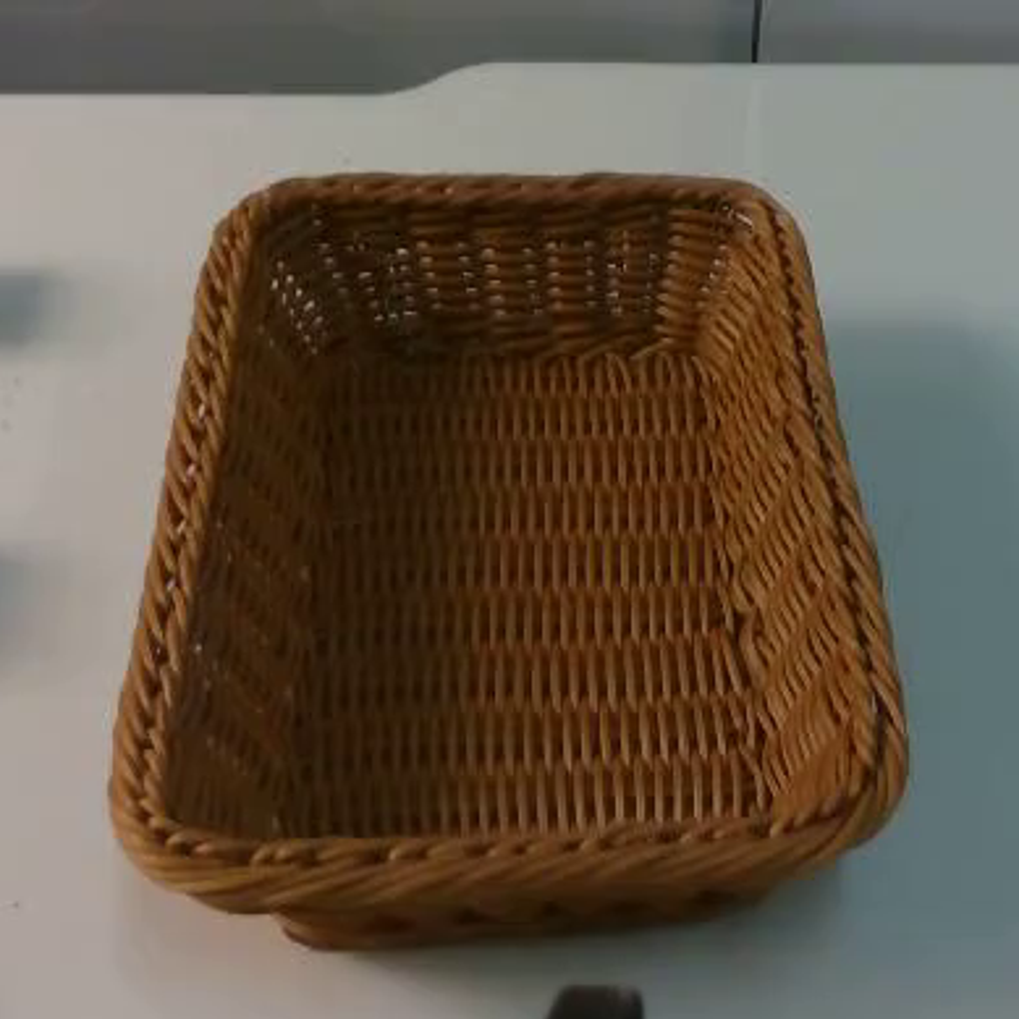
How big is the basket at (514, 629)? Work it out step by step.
Actual size ≈ 19.7 cm
Opposite edges: (150, 561), (876, 561)
Size in the image = 876 - 150 = 726 px
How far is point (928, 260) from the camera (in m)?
0.65
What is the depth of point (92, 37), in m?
0.77
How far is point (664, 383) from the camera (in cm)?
58.4
